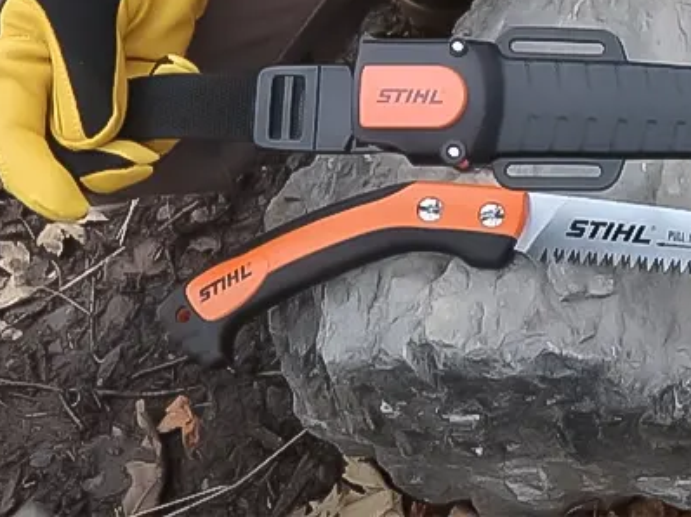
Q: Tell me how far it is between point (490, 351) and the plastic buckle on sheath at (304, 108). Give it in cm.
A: Between point (490, 351) and the plastic buckle on sheath at (304, 108), the distance is 19.3cm.
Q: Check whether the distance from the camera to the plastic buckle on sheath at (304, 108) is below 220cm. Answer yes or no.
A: Yes
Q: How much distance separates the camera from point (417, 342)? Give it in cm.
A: The camera is separated from point (417, 342) by 112.5cm.
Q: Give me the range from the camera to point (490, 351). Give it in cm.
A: The camera sees point (490, 351) at a depth of 111.9cm.
